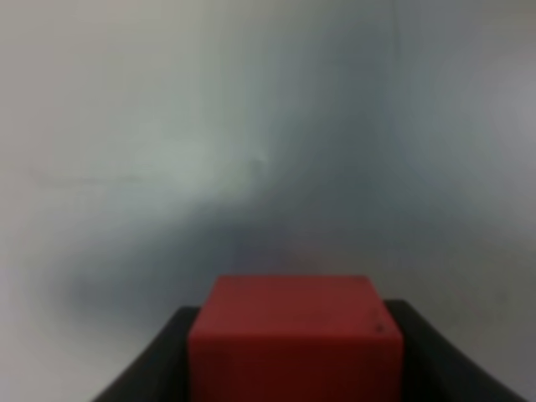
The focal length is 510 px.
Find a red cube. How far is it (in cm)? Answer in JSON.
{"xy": [272, 338], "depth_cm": 9.2}
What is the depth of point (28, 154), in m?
0.148
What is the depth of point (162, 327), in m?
0.104
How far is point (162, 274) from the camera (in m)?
0.151
